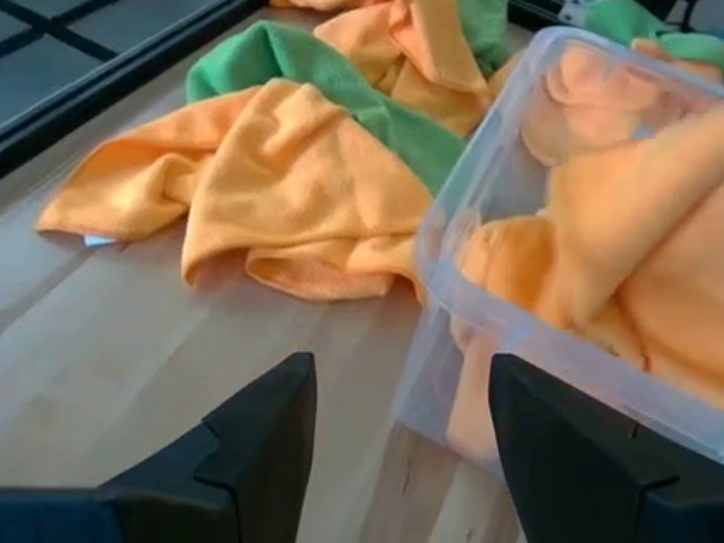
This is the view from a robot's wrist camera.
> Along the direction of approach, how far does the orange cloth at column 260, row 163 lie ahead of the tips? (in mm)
304 millimetres.
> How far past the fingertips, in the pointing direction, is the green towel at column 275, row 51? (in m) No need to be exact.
0.38 metres.
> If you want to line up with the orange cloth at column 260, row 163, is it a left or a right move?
Left.
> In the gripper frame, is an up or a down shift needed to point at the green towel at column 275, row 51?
Up.
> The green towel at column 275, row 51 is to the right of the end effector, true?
No.
